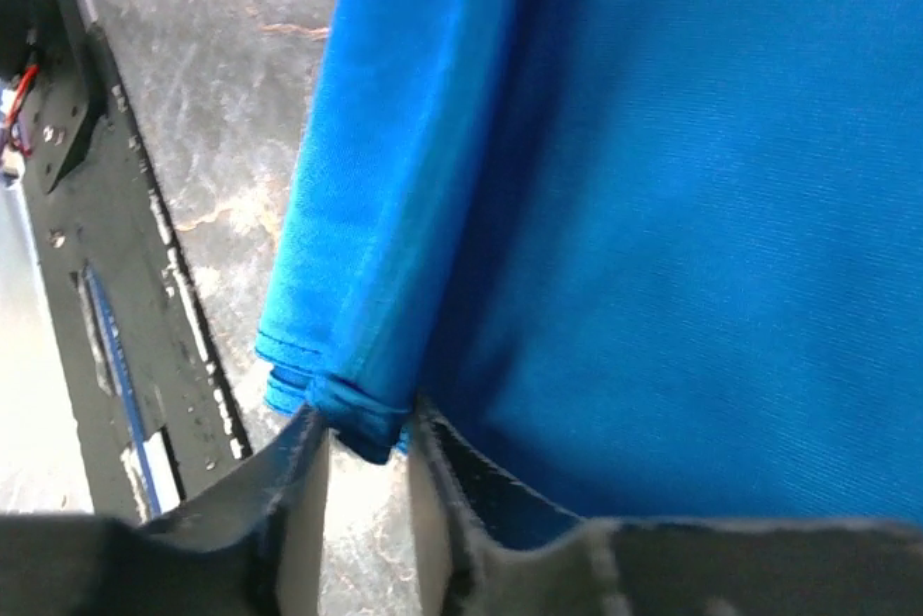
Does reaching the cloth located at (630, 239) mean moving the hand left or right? Hmm, right.
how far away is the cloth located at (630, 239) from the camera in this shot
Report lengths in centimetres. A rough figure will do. It's roughly 12 cm from the lens.
